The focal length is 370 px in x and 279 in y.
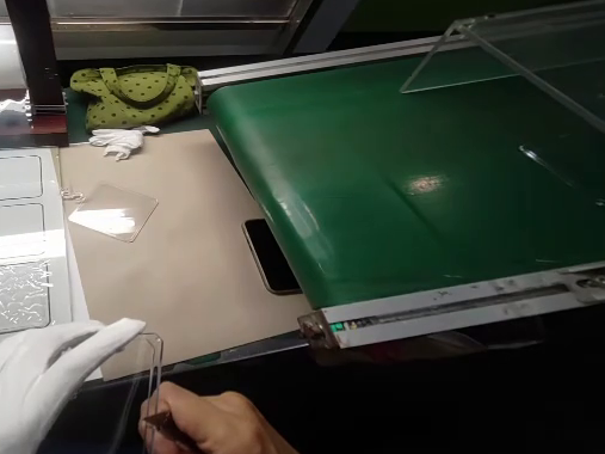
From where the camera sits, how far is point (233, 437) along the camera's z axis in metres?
0.184

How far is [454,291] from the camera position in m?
0.420

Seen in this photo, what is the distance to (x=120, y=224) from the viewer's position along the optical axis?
20.77 inches

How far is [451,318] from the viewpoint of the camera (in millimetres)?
401

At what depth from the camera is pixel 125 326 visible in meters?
0.200

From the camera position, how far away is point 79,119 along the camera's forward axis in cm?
59.0

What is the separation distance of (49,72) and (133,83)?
20.3 centimetres

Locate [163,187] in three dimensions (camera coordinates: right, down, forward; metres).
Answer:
(-0.227, -0.085, 0.602)

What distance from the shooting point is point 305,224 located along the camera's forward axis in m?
0.443

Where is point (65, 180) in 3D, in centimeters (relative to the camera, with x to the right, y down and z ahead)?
(-37.8, -9.4, 52.6)

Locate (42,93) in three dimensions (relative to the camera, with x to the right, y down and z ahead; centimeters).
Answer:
(-39.0, -27.5, 45.9)

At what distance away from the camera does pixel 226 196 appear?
0.649 m

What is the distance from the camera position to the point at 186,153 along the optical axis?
664 millimetres
